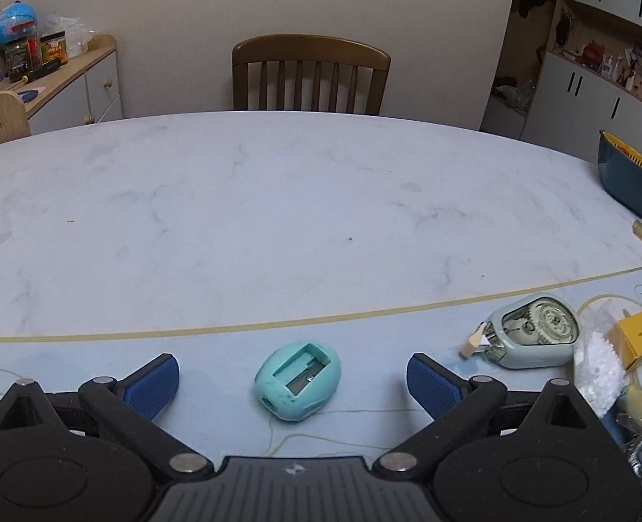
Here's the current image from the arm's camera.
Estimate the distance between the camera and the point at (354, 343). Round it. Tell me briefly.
Close to 18cm.

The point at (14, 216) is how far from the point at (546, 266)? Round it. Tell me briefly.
Straight line: 45cm.

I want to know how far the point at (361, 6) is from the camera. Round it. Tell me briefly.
88cm or so.

